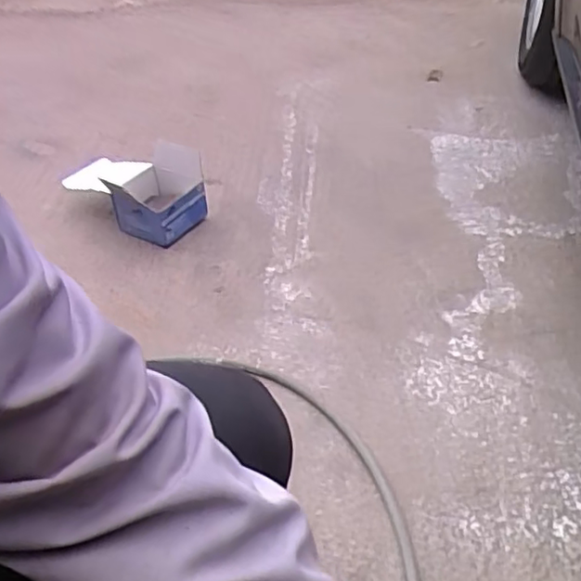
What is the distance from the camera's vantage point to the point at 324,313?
1.049 meters

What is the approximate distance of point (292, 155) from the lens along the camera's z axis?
1.471 m

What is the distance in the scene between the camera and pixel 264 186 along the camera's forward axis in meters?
1.387

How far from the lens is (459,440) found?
0.840 meters

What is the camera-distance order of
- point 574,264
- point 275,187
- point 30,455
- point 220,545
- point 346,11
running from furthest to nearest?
1. point 346,11
2. point 275,187
3. point 574,264
4. point 220,545
5. point 30,455

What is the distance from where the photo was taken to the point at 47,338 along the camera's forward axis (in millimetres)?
286

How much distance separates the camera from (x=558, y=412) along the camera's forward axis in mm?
866

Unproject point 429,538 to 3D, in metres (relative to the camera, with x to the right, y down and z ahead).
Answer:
(0.164, 0.294, 0.733)

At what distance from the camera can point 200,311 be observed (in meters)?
1.071

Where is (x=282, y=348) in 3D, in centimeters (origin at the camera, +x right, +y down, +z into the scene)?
(-1.3, 9.2, 98.1)

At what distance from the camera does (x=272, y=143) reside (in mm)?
1525

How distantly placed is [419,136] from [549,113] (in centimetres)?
39.4

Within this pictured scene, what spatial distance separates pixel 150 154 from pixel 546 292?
2.695 ft

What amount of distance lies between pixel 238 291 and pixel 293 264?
127mm

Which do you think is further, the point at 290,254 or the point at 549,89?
the point at 549,89

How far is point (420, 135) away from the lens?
4.950 feet

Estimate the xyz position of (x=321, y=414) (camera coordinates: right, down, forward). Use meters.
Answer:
(0.044, 0.175, 0.872)

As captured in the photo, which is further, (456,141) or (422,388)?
(456,141)

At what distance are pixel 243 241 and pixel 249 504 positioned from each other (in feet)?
2.968

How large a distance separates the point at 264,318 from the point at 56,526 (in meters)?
0.745

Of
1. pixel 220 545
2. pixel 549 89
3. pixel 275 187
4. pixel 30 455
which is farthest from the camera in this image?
pixel 549 89

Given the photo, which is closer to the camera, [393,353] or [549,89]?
[393,353]

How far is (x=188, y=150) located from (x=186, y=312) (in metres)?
0.378
